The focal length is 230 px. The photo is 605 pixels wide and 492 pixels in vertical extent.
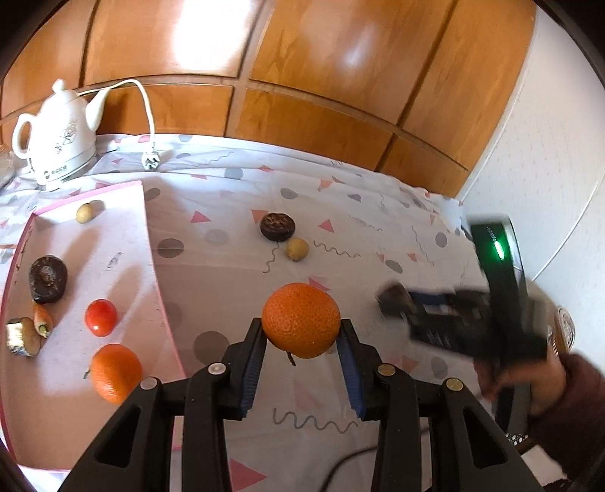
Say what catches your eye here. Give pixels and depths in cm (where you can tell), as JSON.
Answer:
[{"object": "round orange tangerine", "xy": [301, 319], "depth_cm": 9.9}, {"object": "patterned white tablecloth", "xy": [377, 212], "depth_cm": 43.3}, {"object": "pink shallow cardboard tray", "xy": [144, 242]}]

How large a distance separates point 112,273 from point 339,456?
0.842 feet

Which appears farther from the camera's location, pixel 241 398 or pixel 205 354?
pixel 205 354

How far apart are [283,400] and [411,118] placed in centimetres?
63.1

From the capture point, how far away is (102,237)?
19.3cm

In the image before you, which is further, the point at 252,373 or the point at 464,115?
the point at 464,115

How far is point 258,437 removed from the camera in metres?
0.130

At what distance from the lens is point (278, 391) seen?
161 mm

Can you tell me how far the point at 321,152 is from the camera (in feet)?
1.637

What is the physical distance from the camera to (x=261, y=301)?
0.716ft

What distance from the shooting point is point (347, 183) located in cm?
48.9

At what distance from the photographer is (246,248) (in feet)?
0.862

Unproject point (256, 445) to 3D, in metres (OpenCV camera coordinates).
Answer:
(-0.031, 0.128, 0.125)

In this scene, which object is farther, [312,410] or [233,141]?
[233,141]

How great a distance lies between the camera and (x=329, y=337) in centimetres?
10.2

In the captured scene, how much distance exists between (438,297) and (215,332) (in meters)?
0.228

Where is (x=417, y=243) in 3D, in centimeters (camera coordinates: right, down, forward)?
(22.1, -3.9, 40.1)

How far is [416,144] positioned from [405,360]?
1.840ft
